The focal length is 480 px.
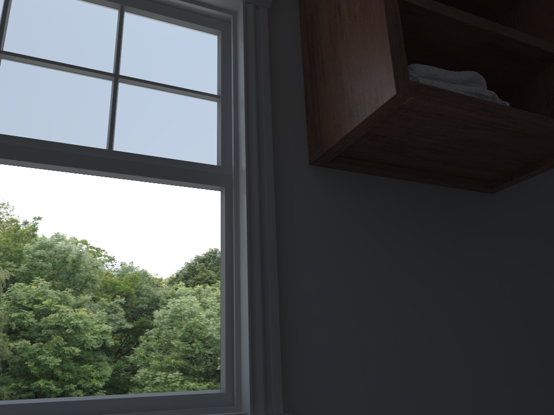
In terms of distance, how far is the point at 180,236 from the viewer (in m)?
14.1

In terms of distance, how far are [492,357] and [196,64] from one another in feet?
8.50

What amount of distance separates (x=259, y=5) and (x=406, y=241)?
0.75 metres

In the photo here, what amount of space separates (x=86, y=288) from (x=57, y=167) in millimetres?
12782

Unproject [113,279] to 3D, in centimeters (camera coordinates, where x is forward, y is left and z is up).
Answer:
(1308, 446, -195)

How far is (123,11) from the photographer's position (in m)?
1.23

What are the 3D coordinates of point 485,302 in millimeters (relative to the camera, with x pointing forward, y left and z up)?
(1334, -578, -265)

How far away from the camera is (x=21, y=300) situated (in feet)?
39.4

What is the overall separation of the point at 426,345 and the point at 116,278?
509 inches

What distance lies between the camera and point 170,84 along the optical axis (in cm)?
308

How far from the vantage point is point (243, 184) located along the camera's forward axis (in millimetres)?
1118

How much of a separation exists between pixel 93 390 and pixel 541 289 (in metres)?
12.3

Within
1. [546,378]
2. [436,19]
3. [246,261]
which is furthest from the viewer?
[546,378]

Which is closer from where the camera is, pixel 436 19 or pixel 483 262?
pixel 436 19

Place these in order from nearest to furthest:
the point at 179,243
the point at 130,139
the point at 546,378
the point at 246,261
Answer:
the point at 246,261
the point at 546,378
the point at 130,139
the point at 179,243

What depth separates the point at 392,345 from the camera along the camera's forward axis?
45.8 inches

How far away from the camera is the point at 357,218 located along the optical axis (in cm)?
124

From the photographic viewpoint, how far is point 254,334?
1.01 m

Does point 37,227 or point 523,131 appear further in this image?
point 37,227

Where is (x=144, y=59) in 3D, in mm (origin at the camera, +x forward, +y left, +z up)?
(3077, 848, 949)

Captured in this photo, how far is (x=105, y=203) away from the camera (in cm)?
1385

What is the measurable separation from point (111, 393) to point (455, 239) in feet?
40.4

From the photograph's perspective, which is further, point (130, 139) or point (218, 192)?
point (218, 192)
